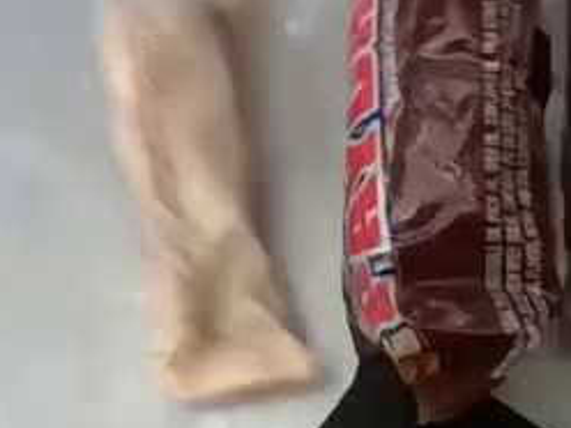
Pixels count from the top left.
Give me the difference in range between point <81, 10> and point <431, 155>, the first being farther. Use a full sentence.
Point <81, 10> is farther from the camera than point <431, 155> by 96 mm.
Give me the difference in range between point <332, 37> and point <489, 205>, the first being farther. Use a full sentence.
Point <332, 37> is farther from the camera than point <489, 205> by 87 mm.
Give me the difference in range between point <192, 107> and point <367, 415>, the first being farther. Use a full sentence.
Point <192, 107> is farther from the camera than point <367, 415> by 79 mm.
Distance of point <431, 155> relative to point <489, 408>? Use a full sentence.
From point <489, 408> to point <431, 155> it is 32 mm.
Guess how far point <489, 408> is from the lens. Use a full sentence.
From the viewpoint of this photo, point <489, 408> is 84 mm away.
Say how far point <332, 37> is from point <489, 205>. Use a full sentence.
As the crow flies, point <332, 37> to point <489, 205> is 96 mm.
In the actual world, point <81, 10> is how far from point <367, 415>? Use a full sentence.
The real-world distance between point <81, 10> and point <367, 415> is approximately 142 mm.
